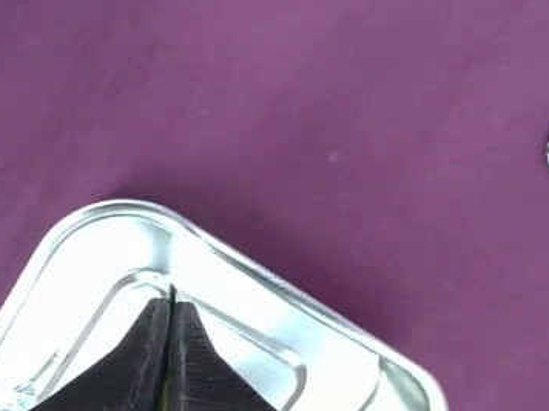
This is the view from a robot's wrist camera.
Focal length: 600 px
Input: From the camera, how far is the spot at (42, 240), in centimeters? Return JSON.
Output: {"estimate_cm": 21.5}
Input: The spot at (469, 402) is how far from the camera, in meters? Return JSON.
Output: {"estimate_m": 0.273}
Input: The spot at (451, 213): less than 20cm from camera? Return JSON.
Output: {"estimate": false}
